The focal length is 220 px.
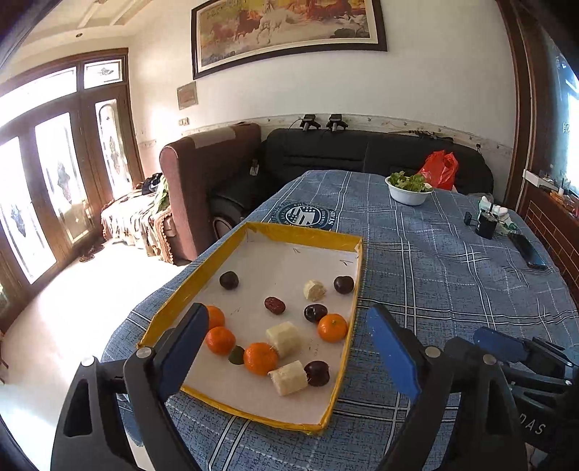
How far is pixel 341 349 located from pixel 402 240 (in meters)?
0.271

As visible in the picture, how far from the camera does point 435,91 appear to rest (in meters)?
1.142

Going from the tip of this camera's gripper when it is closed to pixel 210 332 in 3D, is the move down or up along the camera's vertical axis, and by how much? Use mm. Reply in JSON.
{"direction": "down", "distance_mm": 69}

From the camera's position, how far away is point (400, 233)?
1.473ft

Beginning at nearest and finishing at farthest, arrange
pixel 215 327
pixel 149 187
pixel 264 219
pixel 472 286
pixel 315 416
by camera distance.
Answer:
pixel 315 416 → pixel 215 327 → pixel 472 286 → pixel 264 219 → pixel 149 187

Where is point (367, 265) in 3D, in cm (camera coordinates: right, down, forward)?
(13.9, 3.7, 37.4)

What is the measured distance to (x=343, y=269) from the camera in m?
0.367

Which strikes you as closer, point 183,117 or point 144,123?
point 183,117

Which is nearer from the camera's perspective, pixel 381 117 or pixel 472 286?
pixel 472 286

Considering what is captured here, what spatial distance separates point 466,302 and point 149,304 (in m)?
0.513

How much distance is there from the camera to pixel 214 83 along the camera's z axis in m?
1.741

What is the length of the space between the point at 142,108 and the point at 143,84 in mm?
363

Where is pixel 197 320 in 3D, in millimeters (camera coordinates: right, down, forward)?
(-43, 36, 95)

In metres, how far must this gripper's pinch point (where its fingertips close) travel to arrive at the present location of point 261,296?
0.201

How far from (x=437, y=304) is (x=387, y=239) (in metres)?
0.178

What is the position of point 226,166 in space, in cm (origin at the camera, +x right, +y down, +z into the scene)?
(-46.0, -56.8, 153.2)

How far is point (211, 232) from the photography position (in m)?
1.582

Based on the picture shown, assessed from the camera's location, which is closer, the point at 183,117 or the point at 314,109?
the point at 314,109

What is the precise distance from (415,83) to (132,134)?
3474 millimetres

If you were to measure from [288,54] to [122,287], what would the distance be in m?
2.381

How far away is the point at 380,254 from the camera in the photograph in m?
0.398

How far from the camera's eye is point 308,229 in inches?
15.94

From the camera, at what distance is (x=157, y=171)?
263.5cm

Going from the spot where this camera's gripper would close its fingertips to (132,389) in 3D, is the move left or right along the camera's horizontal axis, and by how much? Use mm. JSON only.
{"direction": "left", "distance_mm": 49}

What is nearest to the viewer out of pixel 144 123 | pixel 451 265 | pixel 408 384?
pixel 408 384

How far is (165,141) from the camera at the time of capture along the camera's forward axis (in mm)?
2353

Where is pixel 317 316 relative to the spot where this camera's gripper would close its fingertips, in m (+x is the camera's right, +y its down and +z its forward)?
(0.036, 0.056, 0.136)
